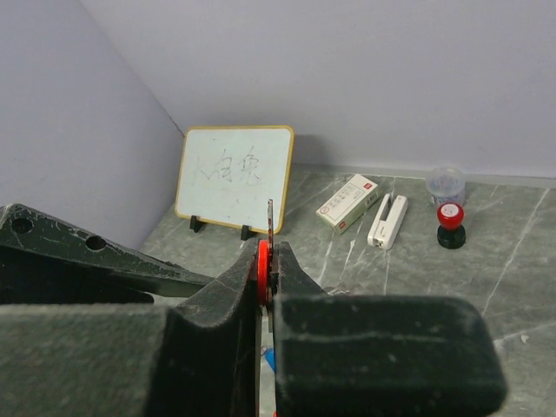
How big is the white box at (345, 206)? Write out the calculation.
Real span ≈ 11.4 cm
Opposite edges: (328, 223), (372, 181)
Apparent span = sqrt((372 - 328)^2 + (223 - 181)^2) = 61 px
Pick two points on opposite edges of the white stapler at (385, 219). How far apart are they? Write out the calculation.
Real span ≈ 4.1 cm
Opposite edges: (376, 216), (399, 225)
Apparent span = sqrt((399 - 376)^2 + (225 - 216)^2) = 25 px
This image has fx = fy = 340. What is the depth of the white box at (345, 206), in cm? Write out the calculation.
Depth = focal length * real span / apparent span = 340 * 11.4 / 61 = 63.5 cm
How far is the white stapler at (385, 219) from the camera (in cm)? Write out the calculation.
Depth = focal length * real span / apparent span = 340 * 4.1 / 25 = 55.8 cm
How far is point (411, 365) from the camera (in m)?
0.031
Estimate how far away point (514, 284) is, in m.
0.466
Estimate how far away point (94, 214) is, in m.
0.745
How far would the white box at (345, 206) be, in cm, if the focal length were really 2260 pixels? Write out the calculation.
Depth = focal length * real span / apparent span = 2260 * 11.4 / 61 = 422.4 cm
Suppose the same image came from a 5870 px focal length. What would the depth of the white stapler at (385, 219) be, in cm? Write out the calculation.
Depth = focal length * real span / apparent span = 5870 * 4.1 / 25 = 962.7 cm
